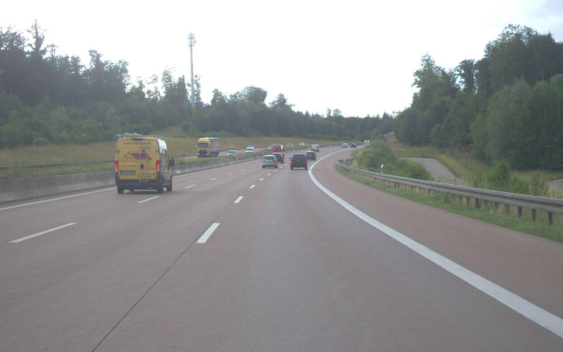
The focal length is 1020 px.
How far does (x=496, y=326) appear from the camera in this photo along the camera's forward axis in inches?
377

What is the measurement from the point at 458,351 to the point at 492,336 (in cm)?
77

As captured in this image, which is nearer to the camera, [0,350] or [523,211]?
[0,350]

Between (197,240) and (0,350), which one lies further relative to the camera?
(197,240)

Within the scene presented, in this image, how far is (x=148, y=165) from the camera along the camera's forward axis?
42.9 meters

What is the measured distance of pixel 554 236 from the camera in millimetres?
20395

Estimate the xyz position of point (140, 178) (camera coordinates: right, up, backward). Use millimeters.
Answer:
(-5947, -95, -42945)

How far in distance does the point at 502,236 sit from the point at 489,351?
13.0 m

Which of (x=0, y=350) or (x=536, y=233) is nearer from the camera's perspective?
(x=0, y=350)

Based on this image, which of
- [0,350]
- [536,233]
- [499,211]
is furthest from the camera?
[499,211]

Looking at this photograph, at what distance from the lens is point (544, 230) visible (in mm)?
21720

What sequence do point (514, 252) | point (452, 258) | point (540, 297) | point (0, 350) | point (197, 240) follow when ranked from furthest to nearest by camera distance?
1. point (197, 240)
2. point (514, 252)
3. point (452, 258)
4. point (540, 297)
5. point (0, 350)

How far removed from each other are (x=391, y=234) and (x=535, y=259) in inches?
215

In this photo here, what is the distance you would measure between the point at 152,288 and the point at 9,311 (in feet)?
7.30

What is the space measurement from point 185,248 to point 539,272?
21.3ft

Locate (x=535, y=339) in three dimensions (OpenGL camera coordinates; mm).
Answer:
(2190, -1400, -8809)

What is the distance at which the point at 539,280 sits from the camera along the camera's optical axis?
13258 mm

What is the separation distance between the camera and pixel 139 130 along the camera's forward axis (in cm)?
4322

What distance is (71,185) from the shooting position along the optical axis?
151 ft

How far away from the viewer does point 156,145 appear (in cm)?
4298

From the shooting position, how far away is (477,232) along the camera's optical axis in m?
22.1

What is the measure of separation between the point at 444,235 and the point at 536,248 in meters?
3.10

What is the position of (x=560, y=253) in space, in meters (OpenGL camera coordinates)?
(4.69, -1.29, -17.16)
